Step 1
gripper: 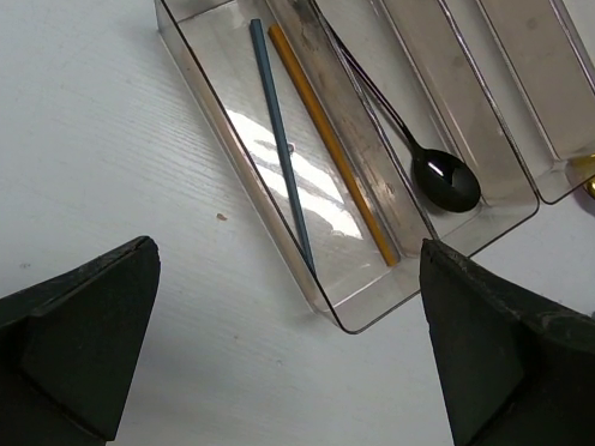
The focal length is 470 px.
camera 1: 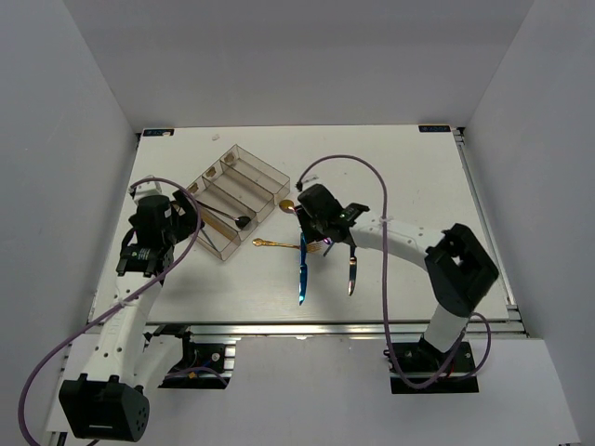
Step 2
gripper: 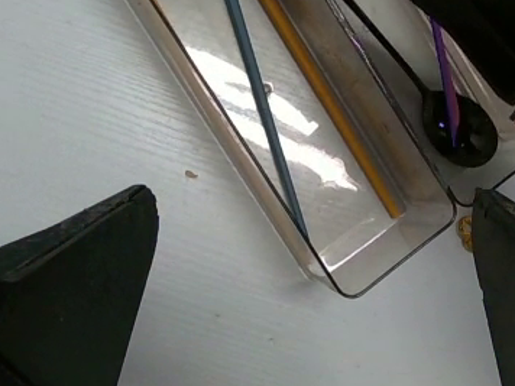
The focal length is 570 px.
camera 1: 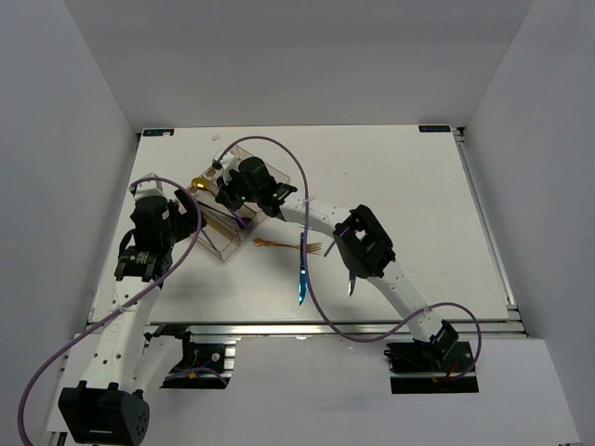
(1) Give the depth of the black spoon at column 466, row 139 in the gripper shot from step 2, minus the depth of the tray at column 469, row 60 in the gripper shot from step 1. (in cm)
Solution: 5 centimeters
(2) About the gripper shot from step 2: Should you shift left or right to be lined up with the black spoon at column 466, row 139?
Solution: right
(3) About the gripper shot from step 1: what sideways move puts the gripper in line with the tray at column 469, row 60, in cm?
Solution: 11 centimeters to the right
